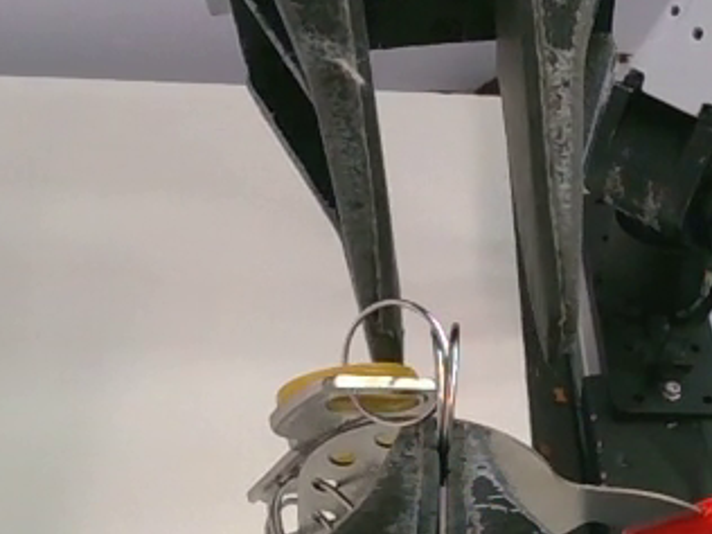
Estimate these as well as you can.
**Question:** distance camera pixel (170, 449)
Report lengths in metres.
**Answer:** Looks like 0.521 metres.

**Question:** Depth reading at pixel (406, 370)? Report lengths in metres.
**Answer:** 0.143 metres or so.

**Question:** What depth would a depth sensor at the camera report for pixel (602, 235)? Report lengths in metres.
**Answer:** Depth: 0.571 metres.

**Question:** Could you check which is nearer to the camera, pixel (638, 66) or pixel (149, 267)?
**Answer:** Pixel (638, 66) is closer to the camera.

